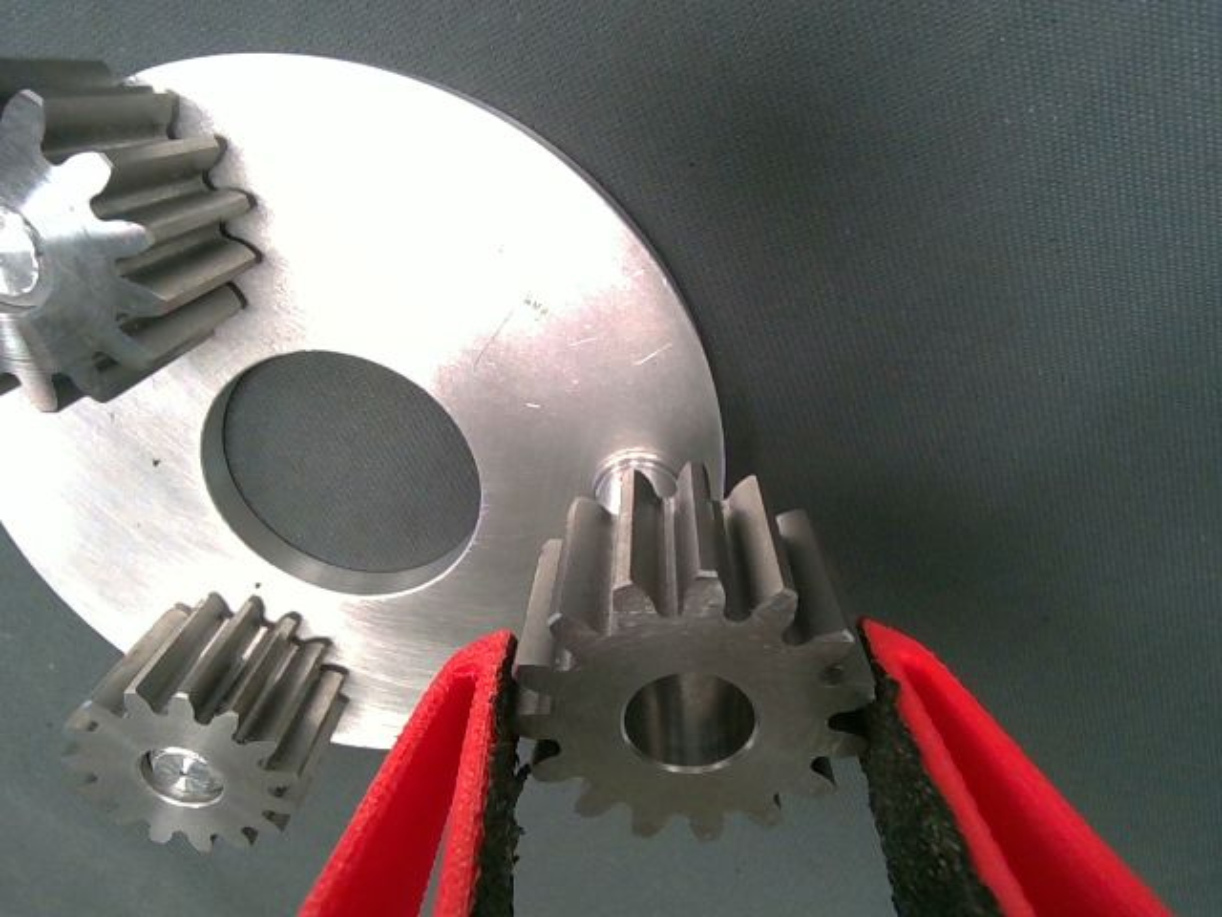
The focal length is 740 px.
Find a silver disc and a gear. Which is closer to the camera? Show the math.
Silver disc: at (434, 247), depth ≈ 11.2 cm
Gear: at (694, 669), depth ≈ 8.1 cm
Depths: 8.1 < 11.2
Answer: gear
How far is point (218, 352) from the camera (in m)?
0.12
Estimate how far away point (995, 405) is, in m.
0.13
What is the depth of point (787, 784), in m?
0.09
